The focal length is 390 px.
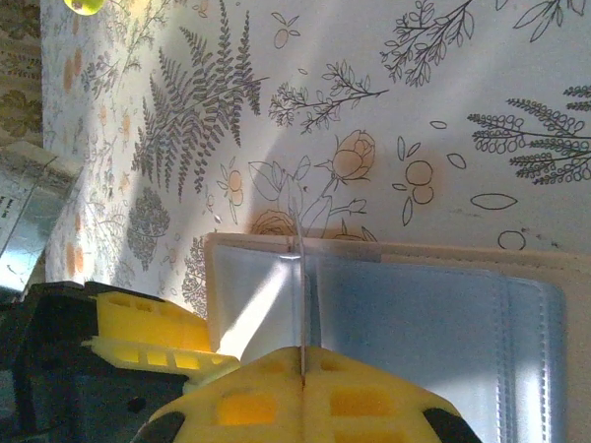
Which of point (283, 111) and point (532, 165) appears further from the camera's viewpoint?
point (283, 111)

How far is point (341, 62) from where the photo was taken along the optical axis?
0.136m

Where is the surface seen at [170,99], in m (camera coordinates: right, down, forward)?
(-0.077, -0.075, 0.236)

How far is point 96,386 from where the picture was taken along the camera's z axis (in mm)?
121

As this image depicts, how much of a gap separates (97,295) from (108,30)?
248 mm

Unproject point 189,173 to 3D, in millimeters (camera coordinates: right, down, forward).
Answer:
(-61, -27, 220)

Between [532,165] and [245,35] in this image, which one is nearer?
[532,165]

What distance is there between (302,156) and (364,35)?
4.8 cm

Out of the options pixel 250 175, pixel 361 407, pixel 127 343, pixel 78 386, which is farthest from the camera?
pixel 250 175

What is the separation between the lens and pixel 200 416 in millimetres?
63

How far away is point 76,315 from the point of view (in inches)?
6.55

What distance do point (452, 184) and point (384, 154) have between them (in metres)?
0.025

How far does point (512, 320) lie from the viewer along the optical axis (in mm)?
86

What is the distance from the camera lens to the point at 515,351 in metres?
0.086

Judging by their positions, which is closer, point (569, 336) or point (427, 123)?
point (569, 336)

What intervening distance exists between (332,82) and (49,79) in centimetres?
49.7

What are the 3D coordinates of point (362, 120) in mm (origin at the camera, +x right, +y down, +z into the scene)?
(23, -34, 130)

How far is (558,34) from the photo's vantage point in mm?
88

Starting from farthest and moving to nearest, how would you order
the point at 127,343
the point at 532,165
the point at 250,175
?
the point at 250,175 > the point at 127,343 > the point at 532,165

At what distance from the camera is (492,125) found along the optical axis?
99 millimetres

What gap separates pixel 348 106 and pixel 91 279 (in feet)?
1.111

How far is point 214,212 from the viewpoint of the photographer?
202 millimetres
